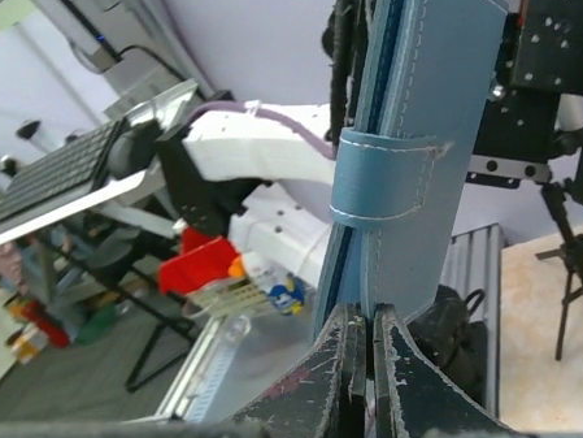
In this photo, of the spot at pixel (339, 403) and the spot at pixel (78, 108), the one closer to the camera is the spot at pixel (339, 403).
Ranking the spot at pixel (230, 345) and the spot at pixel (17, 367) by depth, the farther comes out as the spot at pixel (17, 367).
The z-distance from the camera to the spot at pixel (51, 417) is 318.0 cm.
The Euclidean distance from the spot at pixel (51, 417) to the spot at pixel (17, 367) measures 118.8 cm.
